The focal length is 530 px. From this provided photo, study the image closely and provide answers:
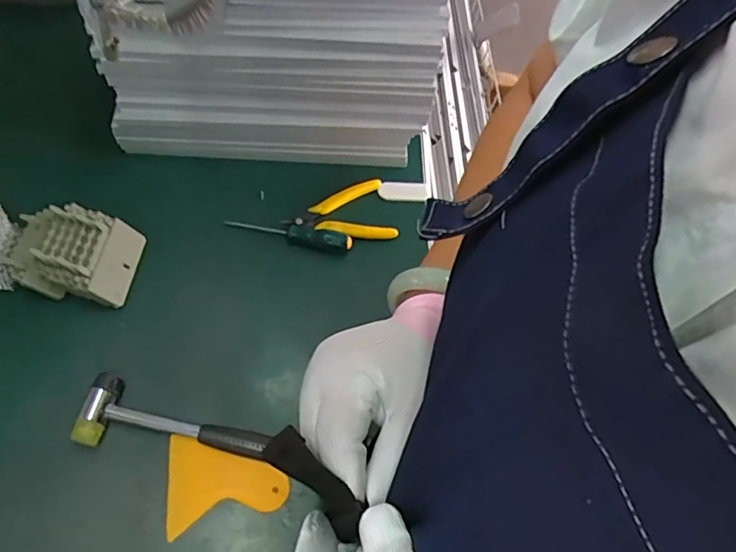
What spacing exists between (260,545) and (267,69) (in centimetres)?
43.1

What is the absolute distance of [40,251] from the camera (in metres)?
0.49

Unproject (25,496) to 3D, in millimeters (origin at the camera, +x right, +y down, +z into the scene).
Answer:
(-280, 180, 414)

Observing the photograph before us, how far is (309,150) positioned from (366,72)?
11.6cm

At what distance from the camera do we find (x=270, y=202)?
59.4 centimetres

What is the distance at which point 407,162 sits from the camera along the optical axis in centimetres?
63.7

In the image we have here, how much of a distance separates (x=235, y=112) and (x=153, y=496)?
0.38m

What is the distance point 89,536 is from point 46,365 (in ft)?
0.53

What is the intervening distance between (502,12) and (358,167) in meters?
0.57

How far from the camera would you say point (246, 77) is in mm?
522

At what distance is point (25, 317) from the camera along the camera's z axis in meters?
0.49

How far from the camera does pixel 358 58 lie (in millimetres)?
524

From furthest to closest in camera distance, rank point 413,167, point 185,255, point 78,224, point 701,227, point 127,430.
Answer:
point 413,167 > point 185,255 > point 78,224 > point 127,430 > point 701,227

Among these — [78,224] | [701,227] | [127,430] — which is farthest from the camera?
[78,224]

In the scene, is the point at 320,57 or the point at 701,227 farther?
the point at 320,57

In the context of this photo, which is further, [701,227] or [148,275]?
[148,275]

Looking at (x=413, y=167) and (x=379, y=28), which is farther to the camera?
(x=413, y=167)

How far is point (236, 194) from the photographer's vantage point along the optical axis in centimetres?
59.3

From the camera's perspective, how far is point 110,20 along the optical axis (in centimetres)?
28.4

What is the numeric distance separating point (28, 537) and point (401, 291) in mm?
358

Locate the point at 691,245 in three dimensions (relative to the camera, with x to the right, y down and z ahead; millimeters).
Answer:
(84, -8, 148)

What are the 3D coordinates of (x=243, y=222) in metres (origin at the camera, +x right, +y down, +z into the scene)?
(-0.138, -0.059, 0.576)

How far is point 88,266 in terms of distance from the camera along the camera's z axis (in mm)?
490
